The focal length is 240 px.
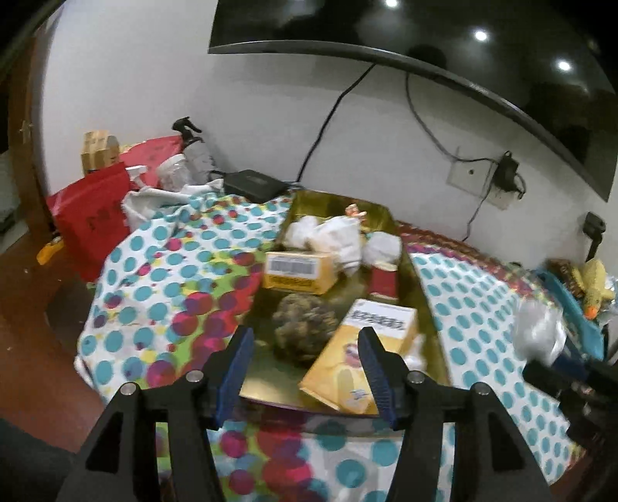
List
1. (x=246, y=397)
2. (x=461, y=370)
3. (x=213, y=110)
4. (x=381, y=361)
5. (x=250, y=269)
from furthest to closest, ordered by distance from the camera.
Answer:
(x=213, y=110) > (x=250, y=269) > (x=461, y=370) > (x=246, y=397) > (x=381, y=361)

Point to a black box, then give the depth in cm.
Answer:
(255, 184), 44.8 cm

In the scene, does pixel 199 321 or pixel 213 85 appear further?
pixel 213 85

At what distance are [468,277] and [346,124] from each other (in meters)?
0.370

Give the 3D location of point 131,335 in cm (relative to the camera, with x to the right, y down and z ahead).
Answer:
(-17.0, 6.7, 18.0)

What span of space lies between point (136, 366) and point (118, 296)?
0.330 feet

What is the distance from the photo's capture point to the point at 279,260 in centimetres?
19.2

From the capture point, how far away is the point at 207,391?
2.67 inches

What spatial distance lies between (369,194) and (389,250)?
0.239 meters

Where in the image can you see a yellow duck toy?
[595,286]

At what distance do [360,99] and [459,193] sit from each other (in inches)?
11.14

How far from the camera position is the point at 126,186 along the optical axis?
31.6cm

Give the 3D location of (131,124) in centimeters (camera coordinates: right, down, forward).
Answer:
(-53.7, -43.9, 48.6)

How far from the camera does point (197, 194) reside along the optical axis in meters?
0.405

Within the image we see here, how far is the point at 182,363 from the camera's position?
174mm

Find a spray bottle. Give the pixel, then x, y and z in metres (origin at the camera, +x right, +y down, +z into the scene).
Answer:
(193, 155), at (-0.246, -0.248, 0.443)

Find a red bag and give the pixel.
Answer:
(97, 216)

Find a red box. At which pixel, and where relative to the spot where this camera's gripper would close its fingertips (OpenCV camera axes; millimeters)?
(384, 282), offset (87, -18, 118)

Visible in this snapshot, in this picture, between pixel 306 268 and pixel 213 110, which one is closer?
pixel 306 268

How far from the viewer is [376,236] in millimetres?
296

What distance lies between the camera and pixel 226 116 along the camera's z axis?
0.445 meters

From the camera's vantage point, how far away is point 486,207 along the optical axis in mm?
403

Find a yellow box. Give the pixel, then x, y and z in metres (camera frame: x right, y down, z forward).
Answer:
[340, 362], at (0.024, 0.065, 0.152)
